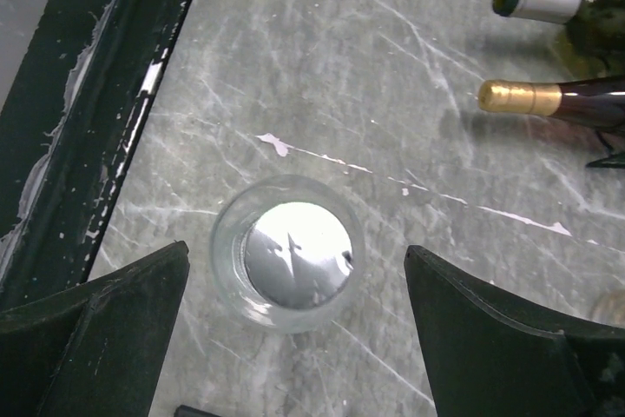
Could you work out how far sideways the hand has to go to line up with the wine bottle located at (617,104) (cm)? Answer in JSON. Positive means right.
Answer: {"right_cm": 28.1}
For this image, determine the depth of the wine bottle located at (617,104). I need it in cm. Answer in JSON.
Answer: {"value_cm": 33.4}
